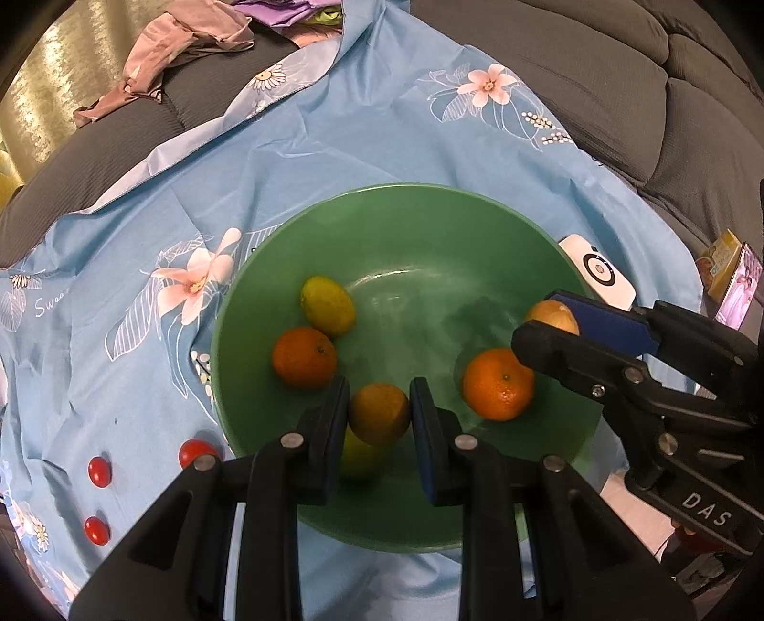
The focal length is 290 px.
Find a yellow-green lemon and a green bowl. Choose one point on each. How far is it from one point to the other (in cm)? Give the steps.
Yellow-green lemon: pixel (327, 306), depth ≈ 19.3 cm
Green bowl: pixel (406, 210), depth ≈ 19.5 cm
Offset across the image ≈ 8.5 cm
Depth offset = 19.5 − 19.3 = 0.2 cm
Total distance = √(offset across the image² + depth offset²) = √(8.5² + 0.2²) = 8.5 cm
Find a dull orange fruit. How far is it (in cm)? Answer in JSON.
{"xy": [380, 413], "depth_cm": 10.4}
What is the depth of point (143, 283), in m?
0.247
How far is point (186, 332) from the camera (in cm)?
18.0
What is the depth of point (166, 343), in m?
0.194
